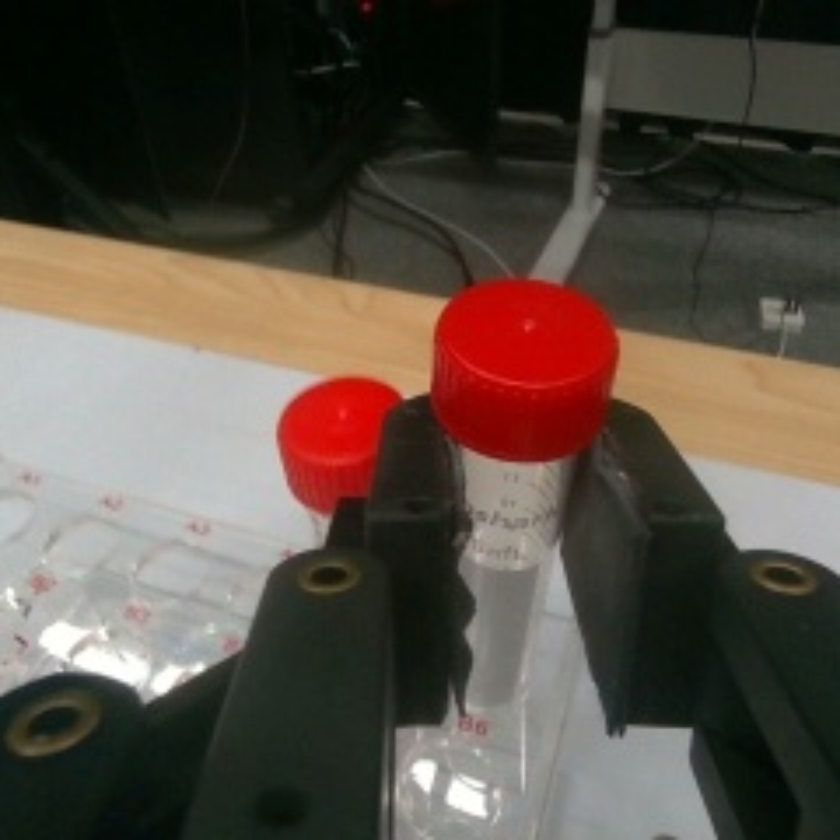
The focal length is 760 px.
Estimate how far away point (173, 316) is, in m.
0.392
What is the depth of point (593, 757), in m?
0.202
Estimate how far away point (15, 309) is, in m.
0.401
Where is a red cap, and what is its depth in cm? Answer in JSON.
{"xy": [526, 337], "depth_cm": 7.3}
